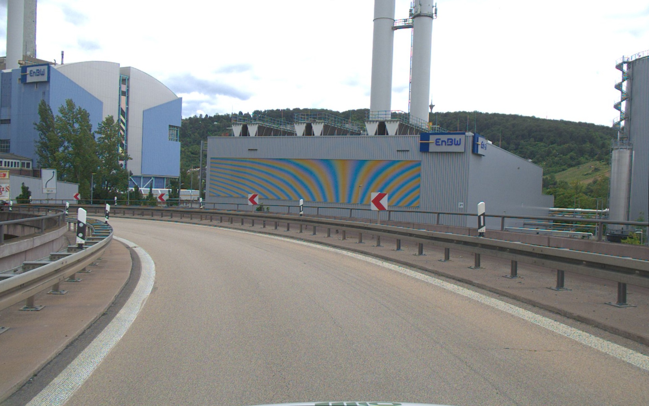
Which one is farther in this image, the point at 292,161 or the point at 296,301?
the point at 292,161

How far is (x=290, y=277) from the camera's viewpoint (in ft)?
35.5

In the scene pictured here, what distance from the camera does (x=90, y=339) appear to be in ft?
20.5

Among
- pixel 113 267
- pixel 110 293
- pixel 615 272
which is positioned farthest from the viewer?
pixel 113 267

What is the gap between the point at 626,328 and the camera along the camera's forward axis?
236 inches

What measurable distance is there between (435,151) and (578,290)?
172 ft

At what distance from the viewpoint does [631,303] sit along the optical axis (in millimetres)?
7097

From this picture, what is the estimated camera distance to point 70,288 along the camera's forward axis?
9195mm

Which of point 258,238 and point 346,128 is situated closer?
point 258,238

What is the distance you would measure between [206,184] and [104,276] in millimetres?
65781

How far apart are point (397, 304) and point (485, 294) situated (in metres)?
1.59

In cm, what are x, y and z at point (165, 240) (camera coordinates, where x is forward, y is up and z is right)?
(2158, -155, -651)

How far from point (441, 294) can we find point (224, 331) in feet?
12.0

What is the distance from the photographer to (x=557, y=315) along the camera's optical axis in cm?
688

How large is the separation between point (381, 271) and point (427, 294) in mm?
2818

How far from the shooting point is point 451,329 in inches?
251

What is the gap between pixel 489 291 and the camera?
345 inches

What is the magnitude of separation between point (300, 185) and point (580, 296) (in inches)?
2413

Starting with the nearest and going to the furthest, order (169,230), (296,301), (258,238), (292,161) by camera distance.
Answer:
(296,301) → (258,238) → (169,230) → (292,161)

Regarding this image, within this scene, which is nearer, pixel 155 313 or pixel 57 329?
pixel 57 329

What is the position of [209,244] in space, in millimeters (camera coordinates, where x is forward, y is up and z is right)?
(19261, -1506, -4260)

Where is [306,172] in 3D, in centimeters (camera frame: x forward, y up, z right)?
(6805, 324, -294)

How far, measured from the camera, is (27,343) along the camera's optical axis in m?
5.68
